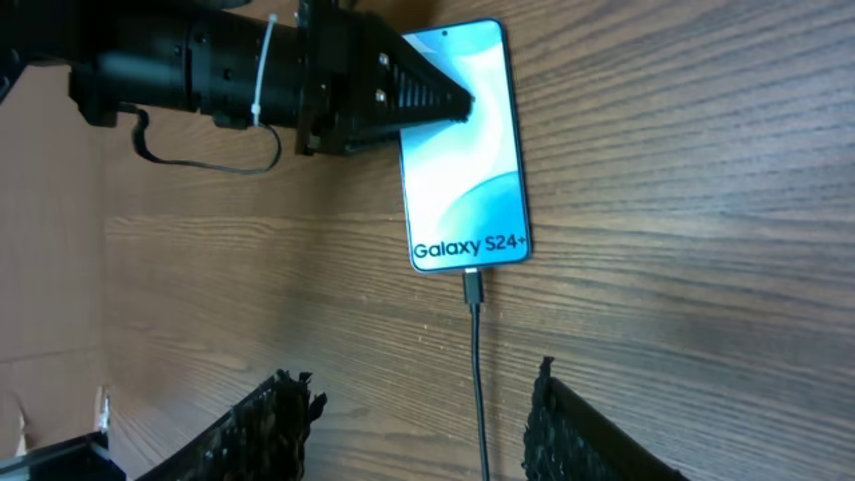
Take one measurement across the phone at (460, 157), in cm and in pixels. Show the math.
Real size ~ 15.8 cm
Edges: (446, 27), (472, 266)
Apparent size = sqrt((472 - 446)**2 + (266 - 27)**2) = 240 px
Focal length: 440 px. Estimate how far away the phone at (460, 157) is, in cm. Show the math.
Depth = focal length * real size / apparent size = 440 * 15.8 / 240 = 29.0 cm
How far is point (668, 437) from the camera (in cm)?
22.9
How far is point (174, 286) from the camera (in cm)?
59.3
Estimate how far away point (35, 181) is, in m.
0.685
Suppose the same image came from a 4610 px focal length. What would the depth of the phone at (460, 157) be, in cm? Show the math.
Depth = focal length * real size / apparent size = 4610 * 15.8 / 240 = 303.5 cm
